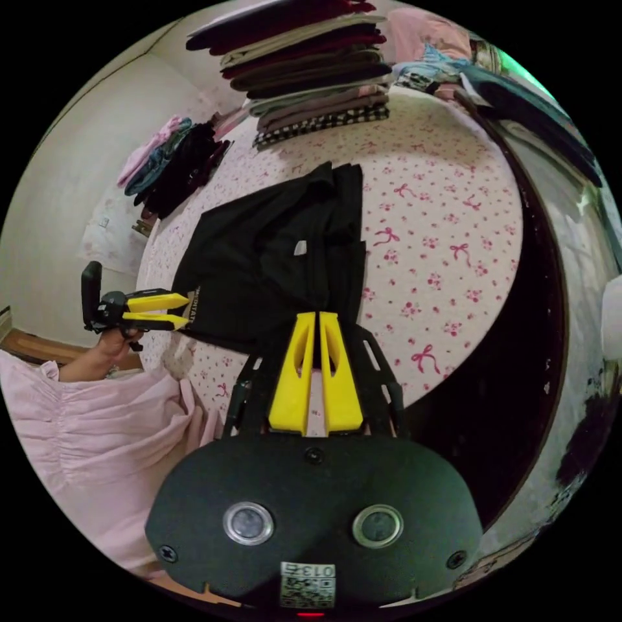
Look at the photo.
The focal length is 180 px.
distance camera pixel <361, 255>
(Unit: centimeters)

Approx. 22.6cm

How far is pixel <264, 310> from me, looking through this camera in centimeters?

Approx. 27.6cm

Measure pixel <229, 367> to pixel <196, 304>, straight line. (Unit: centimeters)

Approx. 16.9cm

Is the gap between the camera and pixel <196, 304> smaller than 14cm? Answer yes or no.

No

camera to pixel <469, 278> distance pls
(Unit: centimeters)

Approx. 16.9cm

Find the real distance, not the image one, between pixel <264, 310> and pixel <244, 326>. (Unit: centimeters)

Approx. 4.7cm

